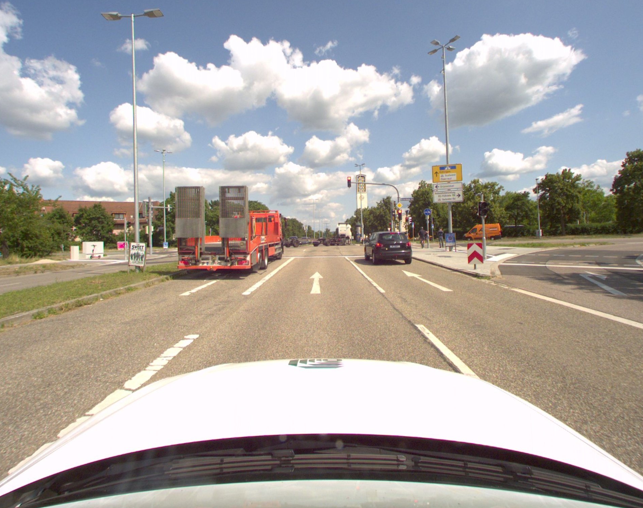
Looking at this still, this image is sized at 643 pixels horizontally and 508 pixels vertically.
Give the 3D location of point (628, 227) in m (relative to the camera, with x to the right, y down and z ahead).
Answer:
(47.58, -4.15, 52.44)

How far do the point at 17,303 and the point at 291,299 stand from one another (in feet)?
19.1

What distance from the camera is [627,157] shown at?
4732 cm

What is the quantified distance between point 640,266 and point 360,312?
13.4m

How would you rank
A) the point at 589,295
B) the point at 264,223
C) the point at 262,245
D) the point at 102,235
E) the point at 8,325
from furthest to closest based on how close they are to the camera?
1. the point at 102,235
2. the point at 264,223
3. the point at 262,245
4. the point at 589,295
5. the point at 8,325

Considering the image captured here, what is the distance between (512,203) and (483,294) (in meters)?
57.1

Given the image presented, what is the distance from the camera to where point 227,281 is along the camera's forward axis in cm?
1098

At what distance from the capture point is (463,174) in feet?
72.2

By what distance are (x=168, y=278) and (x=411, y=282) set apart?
321 inches

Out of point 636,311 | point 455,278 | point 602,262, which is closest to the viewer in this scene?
point 636,311

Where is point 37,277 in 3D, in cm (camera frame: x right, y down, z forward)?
(-1409, 112, 1584)

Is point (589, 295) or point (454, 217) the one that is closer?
point (589, 295)

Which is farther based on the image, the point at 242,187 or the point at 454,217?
the point at 454,217

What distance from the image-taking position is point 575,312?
20.4 feet

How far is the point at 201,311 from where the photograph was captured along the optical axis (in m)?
6.58

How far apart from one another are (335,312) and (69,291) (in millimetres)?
7144

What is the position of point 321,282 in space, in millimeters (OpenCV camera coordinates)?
(-23, 856, 10364)

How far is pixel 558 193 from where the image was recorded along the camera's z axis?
4802cm

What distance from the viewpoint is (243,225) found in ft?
35.8

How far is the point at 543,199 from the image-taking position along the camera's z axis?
4964 centimetres

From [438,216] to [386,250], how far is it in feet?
194

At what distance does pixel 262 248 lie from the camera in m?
13.5

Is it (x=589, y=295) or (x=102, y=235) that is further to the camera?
(x=102, y=235)
